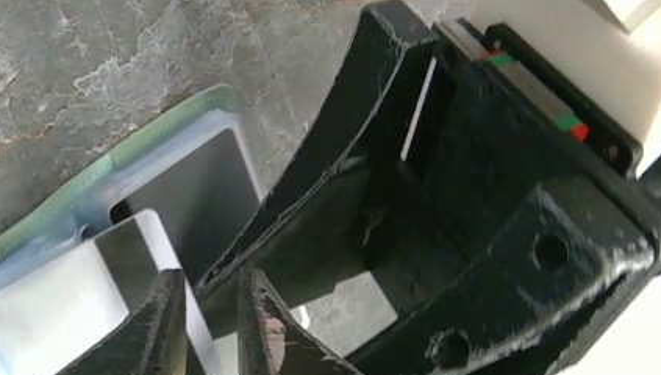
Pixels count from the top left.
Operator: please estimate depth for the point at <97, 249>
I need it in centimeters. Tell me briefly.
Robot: Relative to the camera, the point at <97, 249> sits at a depth of 18.1 centimeters.
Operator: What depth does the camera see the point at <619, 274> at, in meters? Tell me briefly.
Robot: From the lens, the point at <619, 274> is about 0.132 meters away.
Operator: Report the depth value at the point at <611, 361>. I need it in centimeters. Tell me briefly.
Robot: The point at <611, 361> is at a depth of 71.5 centimeters.
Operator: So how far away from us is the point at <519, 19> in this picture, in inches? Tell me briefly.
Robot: The point at <519, 19> appears at a camera distance of 6.7 inches.
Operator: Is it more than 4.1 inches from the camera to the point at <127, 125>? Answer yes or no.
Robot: Yes
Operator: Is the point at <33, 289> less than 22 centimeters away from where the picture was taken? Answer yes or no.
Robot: Yes
